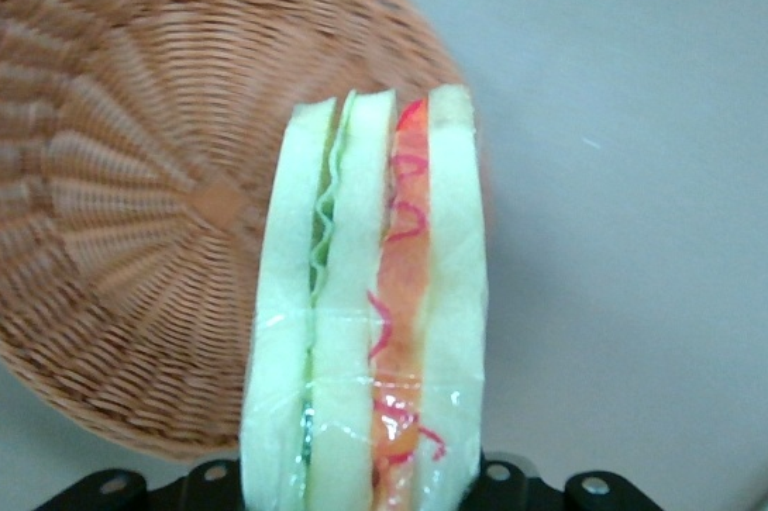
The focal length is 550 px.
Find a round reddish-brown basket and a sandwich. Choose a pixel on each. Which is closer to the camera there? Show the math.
Round reddish-brown basket: pixel (145, 42), depth ~ 29.5 cm
Sandwich: pixel (361, 441), depth ~ 10.0 cm
Depths: 10.0 < 29.5
Closer to the camera: sandwich
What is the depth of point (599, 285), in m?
0.33
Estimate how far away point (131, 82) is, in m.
0.30
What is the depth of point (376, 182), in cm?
12.2
